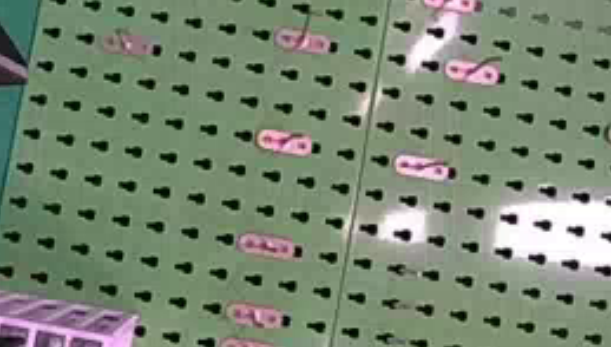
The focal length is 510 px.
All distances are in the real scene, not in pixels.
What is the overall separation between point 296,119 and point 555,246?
1.360ft

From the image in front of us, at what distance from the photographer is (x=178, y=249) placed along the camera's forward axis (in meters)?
0.697

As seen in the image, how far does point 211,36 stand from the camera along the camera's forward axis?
2.405ft

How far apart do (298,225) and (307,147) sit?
4.38 inches

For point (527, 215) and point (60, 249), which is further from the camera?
point (527, 215)

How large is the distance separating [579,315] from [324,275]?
37.1 centimetres

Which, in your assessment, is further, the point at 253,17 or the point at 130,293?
the point at 253,17

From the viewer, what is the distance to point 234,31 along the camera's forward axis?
76.4cm

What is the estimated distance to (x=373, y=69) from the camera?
760 millimetres

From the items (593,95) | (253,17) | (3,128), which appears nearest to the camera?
(3,128)

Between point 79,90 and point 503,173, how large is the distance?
0.619 m

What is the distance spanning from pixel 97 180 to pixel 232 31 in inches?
11.68

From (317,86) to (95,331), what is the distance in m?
0.443

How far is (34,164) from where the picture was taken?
681 mm

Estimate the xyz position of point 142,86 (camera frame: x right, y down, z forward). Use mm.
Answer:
(-239, -128, 732)

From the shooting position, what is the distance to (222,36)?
735 millimetres

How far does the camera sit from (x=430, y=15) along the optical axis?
0.778 m

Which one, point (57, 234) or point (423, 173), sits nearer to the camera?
point (57, 234)

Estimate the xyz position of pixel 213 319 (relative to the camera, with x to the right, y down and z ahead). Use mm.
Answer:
(-130, 205, 694)

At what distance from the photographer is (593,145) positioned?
79.1cm

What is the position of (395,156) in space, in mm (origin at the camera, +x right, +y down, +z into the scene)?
(125, -22, 751)

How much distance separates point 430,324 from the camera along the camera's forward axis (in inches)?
28.90

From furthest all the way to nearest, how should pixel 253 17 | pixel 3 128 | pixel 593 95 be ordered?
pixel 593 95
pixel 253 17
pixel 3 128
